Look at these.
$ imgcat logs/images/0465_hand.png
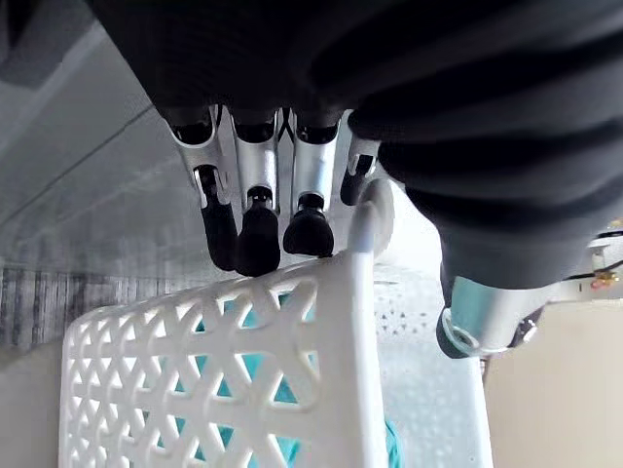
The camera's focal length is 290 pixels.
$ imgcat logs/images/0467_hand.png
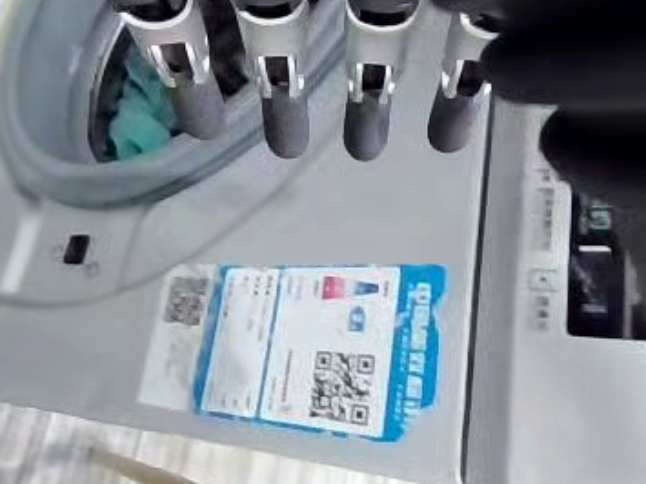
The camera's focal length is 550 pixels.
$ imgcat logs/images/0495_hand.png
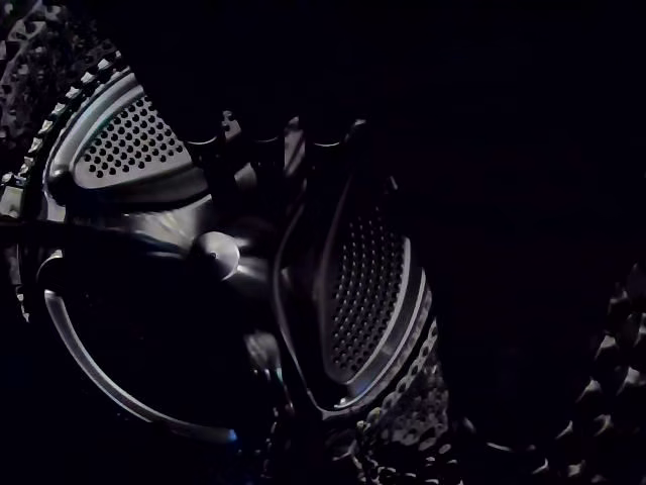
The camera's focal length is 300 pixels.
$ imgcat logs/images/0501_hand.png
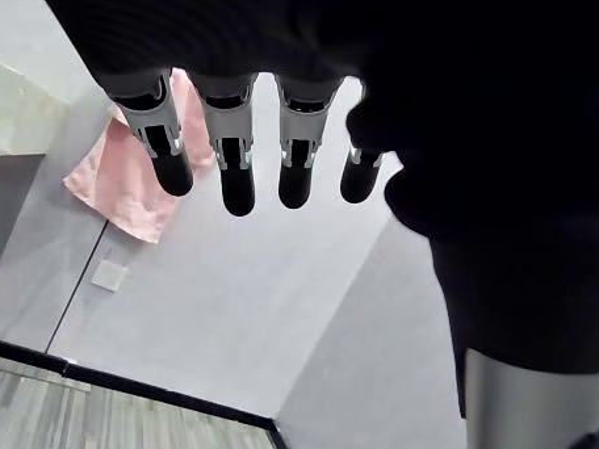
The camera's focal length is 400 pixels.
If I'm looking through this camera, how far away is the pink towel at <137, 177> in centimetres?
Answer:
114.5
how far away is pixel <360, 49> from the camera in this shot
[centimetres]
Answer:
6.0
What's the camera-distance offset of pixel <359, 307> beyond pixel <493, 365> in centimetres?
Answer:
141.3
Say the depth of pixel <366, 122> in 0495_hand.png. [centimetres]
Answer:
8.5
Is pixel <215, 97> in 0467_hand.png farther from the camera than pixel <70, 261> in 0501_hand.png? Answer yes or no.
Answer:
No
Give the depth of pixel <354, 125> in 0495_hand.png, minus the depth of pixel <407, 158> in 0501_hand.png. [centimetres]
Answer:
2.6
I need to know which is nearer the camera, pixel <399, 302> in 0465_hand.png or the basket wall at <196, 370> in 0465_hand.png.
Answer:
basket wall at <196, 370> in 0465_hand.png
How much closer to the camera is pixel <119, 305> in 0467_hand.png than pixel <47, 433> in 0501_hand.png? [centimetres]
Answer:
70.6
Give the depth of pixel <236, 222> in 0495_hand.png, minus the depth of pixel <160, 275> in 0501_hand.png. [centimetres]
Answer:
-105.5
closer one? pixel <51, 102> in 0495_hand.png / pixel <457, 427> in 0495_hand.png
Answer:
pixel <457, 427> in 0495_hand.png
